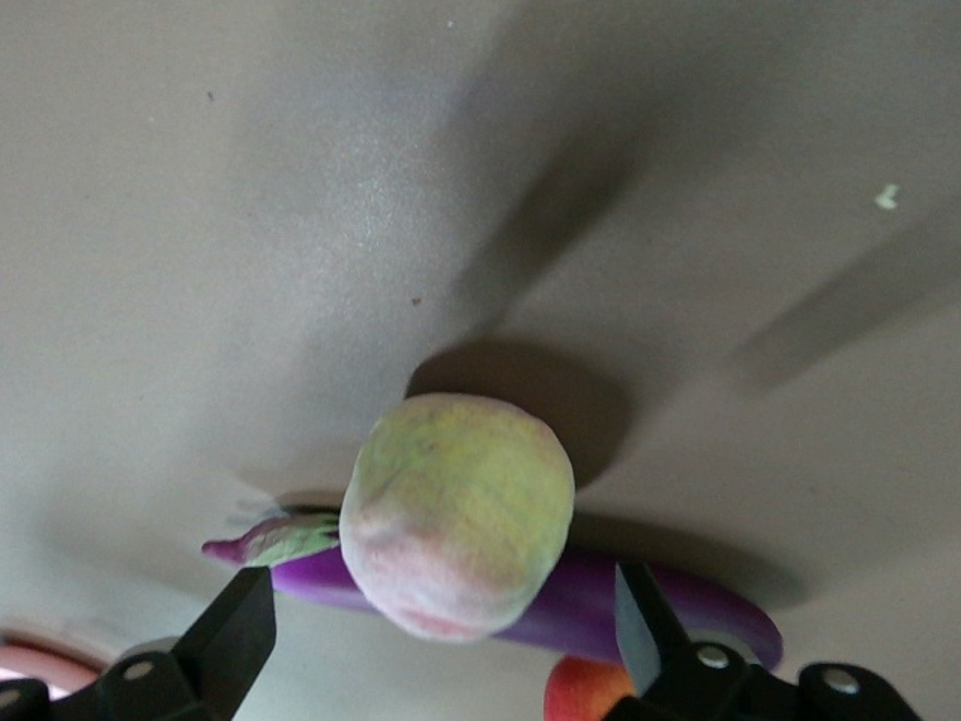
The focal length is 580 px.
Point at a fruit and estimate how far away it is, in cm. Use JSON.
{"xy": [458, 509], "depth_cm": 16.7}
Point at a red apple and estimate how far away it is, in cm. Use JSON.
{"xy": [586, 690], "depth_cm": 25.0}
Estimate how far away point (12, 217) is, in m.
0.20
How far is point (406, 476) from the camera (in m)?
0.17
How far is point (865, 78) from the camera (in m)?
0.12
